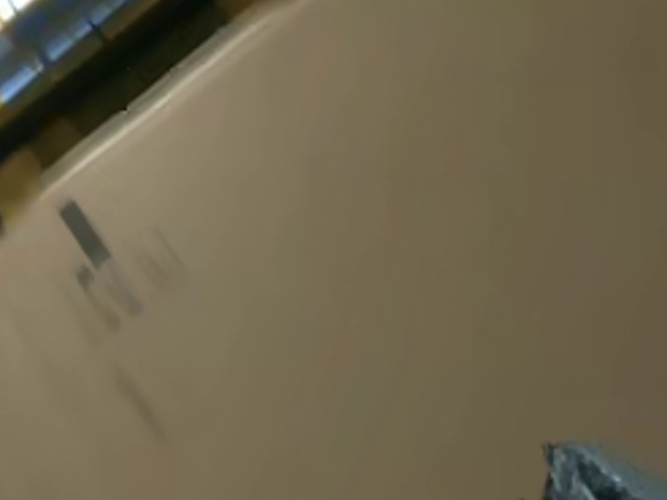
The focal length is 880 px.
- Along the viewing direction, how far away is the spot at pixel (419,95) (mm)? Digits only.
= 800
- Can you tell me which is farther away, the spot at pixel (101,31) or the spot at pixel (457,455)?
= spot at pixel (101,31)
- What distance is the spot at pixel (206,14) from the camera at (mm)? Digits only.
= 3180
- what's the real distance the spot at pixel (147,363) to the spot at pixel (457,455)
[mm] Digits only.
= 266
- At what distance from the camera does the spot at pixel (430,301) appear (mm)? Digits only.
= 771
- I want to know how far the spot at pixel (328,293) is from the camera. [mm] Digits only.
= 781
